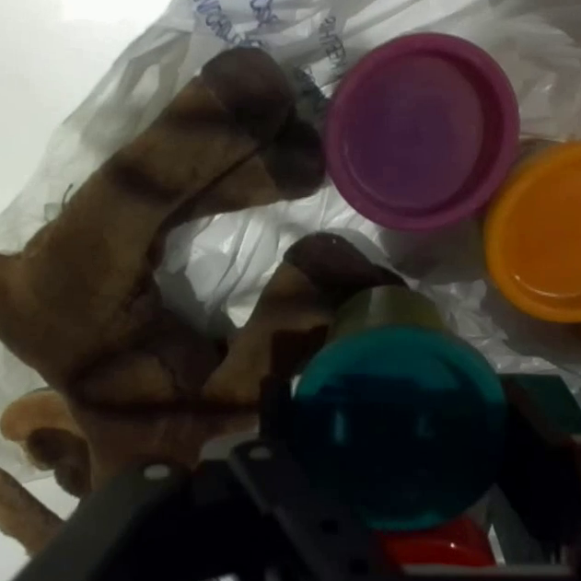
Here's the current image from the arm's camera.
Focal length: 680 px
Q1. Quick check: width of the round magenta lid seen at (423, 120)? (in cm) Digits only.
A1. 5.0

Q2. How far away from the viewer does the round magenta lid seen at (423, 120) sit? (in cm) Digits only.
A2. 18.1

